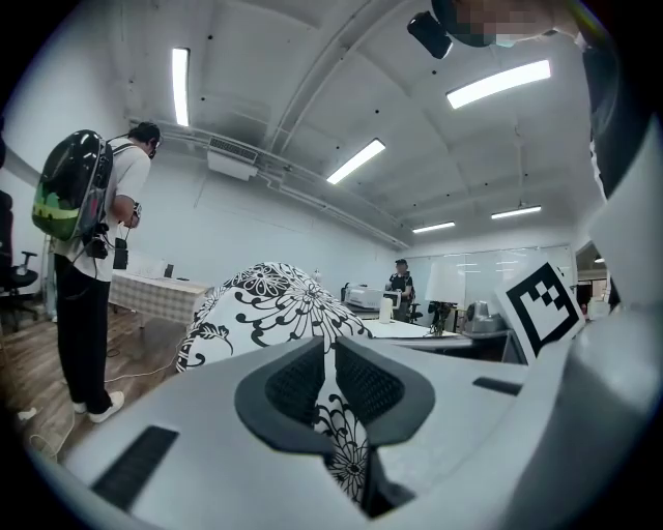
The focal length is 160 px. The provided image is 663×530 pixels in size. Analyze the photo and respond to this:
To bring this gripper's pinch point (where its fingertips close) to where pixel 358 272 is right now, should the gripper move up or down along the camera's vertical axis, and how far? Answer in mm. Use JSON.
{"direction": "down", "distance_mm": 300}

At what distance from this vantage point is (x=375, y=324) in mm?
979

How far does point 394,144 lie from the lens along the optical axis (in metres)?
2.482

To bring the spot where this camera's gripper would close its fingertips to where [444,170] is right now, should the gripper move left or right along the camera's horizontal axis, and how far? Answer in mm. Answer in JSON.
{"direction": "right", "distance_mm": 2599}

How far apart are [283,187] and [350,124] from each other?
1.730m

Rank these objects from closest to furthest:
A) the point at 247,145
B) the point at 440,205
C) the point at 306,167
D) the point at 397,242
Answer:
the point at 247,145 → the point at 306,167 → the point at 440,205 → the point at 397,242

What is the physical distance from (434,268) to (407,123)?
2876 mm

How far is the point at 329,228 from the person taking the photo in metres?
4.160

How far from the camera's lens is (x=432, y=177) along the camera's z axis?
3.111 metres

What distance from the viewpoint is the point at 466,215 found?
4.029 meters

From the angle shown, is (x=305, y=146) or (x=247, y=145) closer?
(x=247, y=145)

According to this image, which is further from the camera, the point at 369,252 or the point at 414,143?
the point at 369,252

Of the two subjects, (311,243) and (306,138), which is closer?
(306,138)

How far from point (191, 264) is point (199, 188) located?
149.3 centimetres

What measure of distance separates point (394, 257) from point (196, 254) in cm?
608.4

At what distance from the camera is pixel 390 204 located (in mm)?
4685

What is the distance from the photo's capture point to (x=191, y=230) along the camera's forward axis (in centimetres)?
233.1

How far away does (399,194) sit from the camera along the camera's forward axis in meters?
4.063

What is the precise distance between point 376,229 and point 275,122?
3548 millimetres

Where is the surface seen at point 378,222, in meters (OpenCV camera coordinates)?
(1.652, -1.344, 5.126)

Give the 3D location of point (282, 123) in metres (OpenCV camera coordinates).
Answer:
(-0.753, -2.161, 1.915)

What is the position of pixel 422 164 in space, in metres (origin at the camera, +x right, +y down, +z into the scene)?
(2.015, -2.138, 2.809)

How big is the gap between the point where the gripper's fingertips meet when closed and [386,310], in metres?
1.068

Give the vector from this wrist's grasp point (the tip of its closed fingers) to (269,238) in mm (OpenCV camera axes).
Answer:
(-1323, -545, 3135)

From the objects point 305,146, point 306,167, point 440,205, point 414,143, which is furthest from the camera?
point 440,205

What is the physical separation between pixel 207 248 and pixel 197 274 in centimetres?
53.0

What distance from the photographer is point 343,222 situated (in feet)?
14.602
